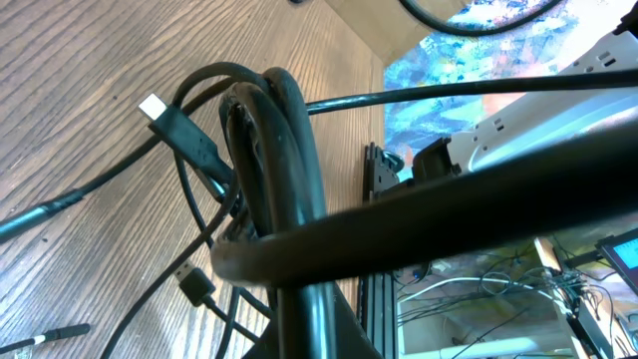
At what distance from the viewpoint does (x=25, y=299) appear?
20.8 centimetres

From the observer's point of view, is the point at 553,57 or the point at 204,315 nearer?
the point at 204,315

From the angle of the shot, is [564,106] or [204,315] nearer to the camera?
[204,315]

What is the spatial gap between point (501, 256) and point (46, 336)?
1.572 meters

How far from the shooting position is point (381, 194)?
20.69 inches

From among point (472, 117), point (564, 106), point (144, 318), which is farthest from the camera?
point (472, 117)

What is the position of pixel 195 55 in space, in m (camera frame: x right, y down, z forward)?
(-0.158, -0.159, 0.412)

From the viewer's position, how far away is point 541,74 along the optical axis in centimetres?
87.7

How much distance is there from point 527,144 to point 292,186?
14.31 inches

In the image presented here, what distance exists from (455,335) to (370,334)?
1.553 meters

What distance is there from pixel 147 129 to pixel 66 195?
0.321ft

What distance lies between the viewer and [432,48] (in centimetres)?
88.7

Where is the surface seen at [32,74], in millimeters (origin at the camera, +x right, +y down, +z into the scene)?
(-241, -89, 269)

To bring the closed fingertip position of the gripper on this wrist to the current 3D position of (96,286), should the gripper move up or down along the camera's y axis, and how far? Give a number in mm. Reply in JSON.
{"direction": "down", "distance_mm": 45}

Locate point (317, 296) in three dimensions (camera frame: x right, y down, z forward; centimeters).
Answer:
(0.0, 2.1, 5.8)

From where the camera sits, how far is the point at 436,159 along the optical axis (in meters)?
0.415

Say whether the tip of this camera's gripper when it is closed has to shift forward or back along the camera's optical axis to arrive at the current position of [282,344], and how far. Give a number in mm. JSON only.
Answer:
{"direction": "back", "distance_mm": 39}

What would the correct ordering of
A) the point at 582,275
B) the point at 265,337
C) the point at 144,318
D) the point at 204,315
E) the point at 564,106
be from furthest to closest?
the point at 582,275, the point at 564,106, the point at 204,315, the point at 144,318, the point at 265,337

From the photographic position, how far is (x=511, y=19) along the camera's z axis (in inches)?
31.29

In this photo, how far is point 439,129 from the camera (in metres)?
1.073

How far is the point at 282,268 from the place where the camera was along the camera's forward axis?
58 millimetres

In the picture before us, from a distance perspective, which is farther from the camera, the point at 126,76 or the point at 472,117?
the point at 472,117

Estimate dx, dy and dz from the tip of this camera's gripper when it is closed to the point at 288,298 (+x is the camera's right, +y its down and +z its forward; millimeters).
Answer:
(-5, -12, -37)

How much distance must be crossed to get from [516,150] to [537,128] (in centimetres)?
3.0

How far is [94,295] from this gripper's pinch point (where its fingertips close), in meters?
0.219

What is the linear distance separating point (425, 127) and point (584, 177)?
43.25 inches

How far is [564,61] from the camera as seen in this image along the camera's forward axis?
0.845 meters
